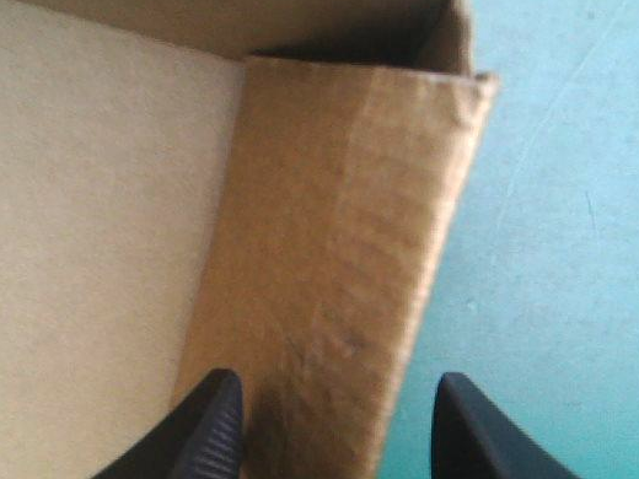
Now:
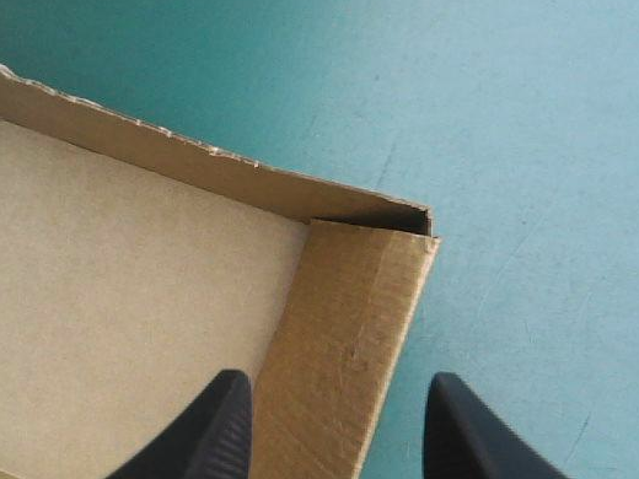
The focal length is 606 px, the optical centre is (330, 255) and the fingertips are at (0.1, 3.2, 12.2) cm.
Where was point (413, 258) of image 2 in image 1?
[423, 143]
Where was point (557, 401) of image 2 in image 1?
[633, 316]
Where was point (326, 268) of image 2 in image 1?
[262, 156]
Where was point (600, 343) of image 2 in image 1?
out of view
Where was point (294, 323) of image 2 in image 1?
[224, 259]
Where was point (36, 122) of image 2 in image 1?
out of view
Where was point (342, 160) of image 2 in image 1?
out of view
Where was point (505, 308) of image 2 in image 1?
[556, 176]
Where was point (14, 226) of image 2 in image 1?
out of view
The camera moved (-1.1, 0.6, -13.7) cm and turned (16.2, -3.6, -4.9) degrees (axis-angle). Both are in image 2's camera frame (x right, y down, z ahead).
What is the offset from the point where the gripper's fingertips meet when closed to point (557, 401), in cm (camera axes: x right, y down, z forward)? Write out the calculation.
Same point in image 1: (633, 316)
Lens distortion: small
Without the rotation = (633, 316) rotated by (-16.2, 3.6, 4.9) degrees = (695, 537)
Disparity in x = 695 - 557 = 138 px
Pixels from centre = 695 - 330 = 365 px
Depth = (focal length * move right - pixels from centre * move ahead) / disparity = (606 * (-1.1) - 365 * (-13.7)) / 138 = (-666.6 - (-5000.5)) / 138 = 4333.9 / 138 = 31.4 cm
Right of the camera = (x - centre x) * depth / focal length = (557 - 330) * 31.4 / 606 = 11.8 cm
Down from the camera = (y - centre y) * depth / focal length = (401 - 255) * 31.4 / 606 = 7.6 cm
Offset = (right, down, depth) - fingertips = (11.8, 7.6, 31.4) - (0.1, 3.2, 12.2) = (11.7, 4.4, 19.2) cm
Between the fingers? no
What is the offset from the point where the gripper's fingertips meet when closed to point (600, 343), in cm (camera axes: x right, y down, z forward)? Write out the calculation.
Same point in image 1: out of view, so can't triangulate
Estimated depth ~ 31.4 cm
Right of the camera = (x - centre x) * depth / focal length = (600 - 330) * 31.4 / 606 = 14.0 cm
Down from the camera = (y - centre y) * depth / focal length = (343 - 255) * 31.4 / 606 = 4.6 cm
Offset = (right, down, depth) - fingertips = (14.0, 4.6, 31.4) - (0.1, 3.2, 12.2) = (13.9, 1.4, 19.2) cm
Between the fingers? no
